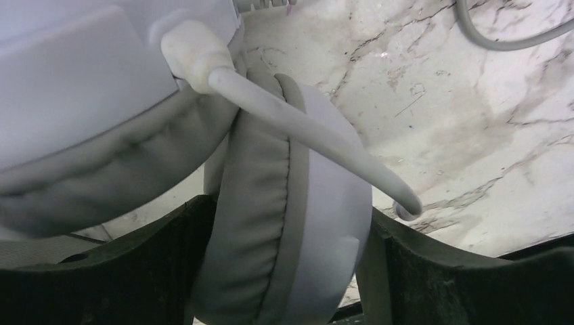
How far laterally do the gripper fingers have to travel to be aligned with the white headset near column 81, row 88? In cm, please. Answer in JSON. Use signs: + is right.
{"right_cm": -4.5}

